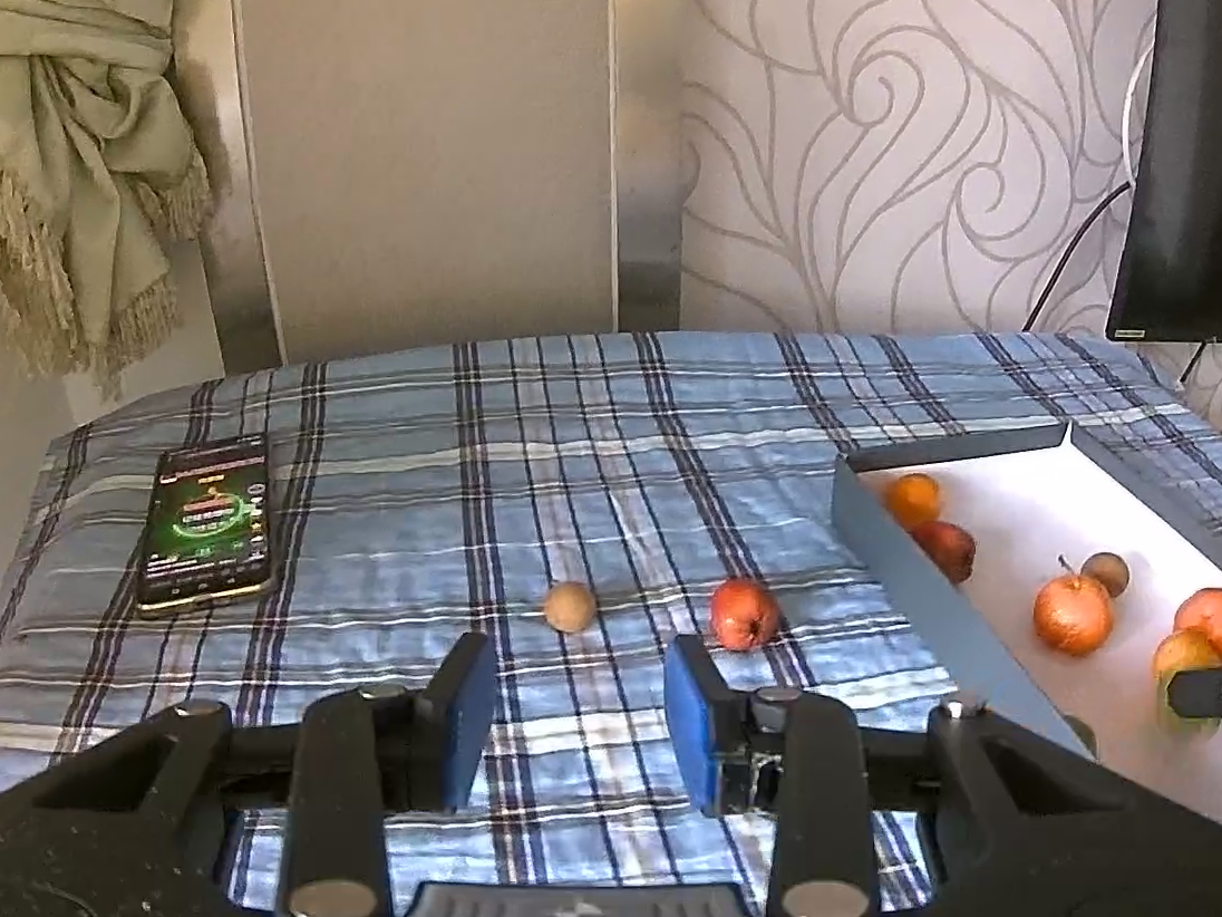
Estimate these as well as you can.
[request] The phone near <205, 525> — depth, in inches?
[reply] 17.4 in
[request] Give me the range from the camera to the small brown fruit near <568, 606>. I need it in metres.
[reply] 0.375 m
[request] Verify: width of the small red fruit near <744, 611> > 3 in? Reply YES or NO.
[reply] NO
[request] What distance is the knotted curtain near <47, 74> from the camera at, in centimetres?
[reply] 44.4 cm
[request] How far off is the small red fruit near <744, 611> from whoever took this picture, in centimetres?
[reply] 35.8 cm
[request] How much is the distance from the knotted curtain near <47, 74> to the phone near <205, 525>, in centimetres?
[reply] 34.2 cm
